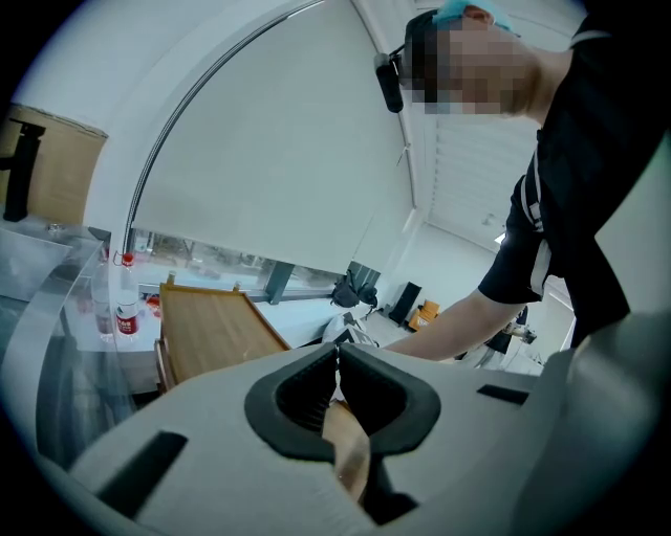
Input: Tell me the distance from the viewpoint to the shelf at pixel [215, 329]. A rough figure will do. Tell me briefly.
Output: Around 33cm.
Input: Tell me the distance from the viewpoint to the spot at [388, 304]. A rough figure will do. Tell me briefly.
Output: Around 381cm.
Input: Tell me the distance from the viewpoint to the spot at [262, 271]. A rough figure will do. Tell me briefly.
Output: Around 116cm.
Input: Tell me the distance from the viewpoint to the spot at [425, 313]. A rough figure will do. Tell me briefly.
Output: Around 341cm.
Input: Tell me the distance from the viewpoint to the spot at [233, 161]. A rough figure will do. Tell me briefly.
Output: Around 52cm.
